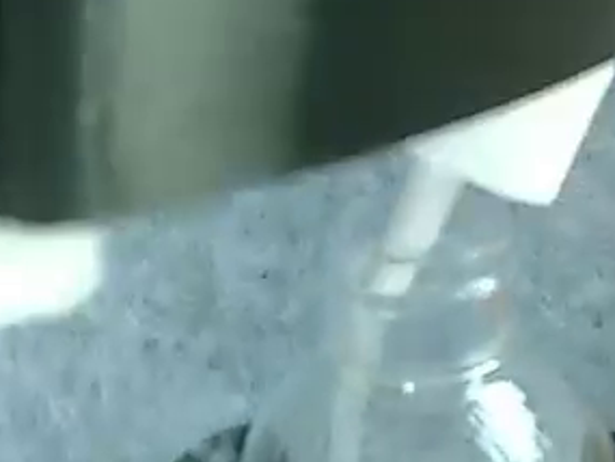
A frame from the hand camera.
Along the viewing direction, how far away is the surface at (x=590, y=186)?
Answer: The surface at (x=590, y=186) sits about 27.0 centimeters away.
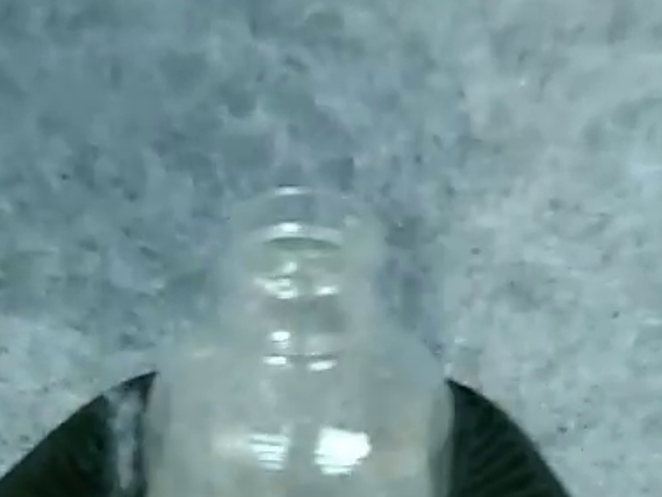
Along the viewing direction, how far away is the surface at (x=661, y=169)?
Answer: The surface at (x=661, y=169) sits about 11.1 centimeters away.
